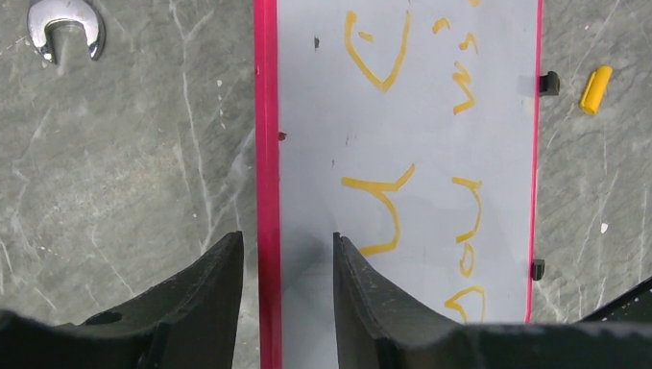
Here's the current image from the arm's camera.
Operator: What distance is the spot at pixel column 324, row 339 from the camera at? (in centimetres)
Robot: 15.5cm
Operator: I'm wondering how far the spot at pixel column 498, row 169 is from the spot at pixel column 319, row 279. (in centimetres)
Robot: 18.0cm
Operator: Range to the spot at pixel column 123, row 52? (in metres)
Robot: 0.271m
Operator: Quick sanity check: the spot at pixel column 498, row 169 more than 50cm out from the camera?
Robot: no
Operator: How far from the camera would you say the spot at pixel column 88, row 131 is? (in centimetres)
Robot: 26.9cm
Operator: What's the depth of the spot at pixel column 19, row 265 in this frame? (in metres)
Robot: 0.263m
